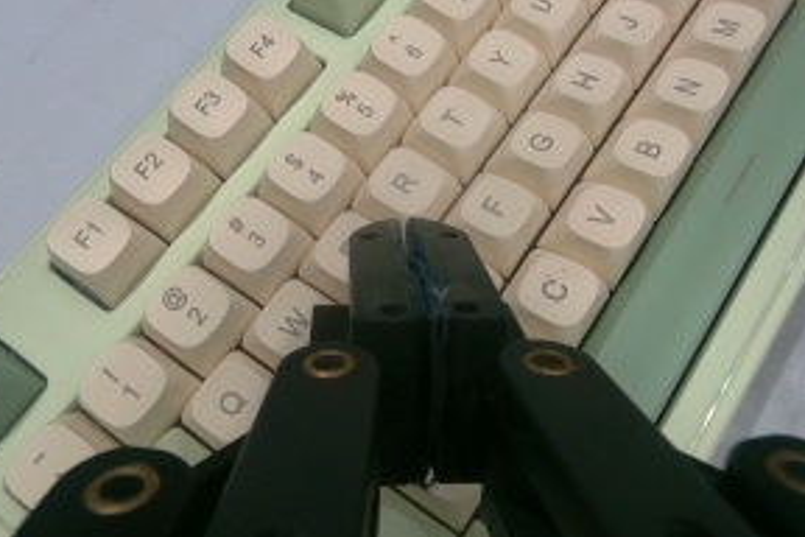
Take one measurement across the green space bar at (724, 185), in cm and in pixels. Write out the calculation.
Actual size: about 1.8 cm
Edge pixels: (693, 166), (772, 214)
Size in pixels = sqrt((772 - 693)^2 + (214 - 166)^2) = 92 px
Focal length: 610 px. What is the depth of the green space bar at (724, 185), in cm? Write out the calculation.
Depth = focal length * actual size / size in pixels = 610 * 1.8 / 92 = 11.9 cm
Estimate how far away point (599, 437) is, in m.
0.064
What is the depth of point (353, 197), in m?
0.131
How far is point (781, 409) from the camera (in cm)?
13.0
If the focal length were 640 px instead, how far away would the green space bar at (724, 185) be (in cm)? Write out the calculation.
Depth = focal length * actual size / size in pixels = 640 * 1.8 / 92 = 12.5 cm
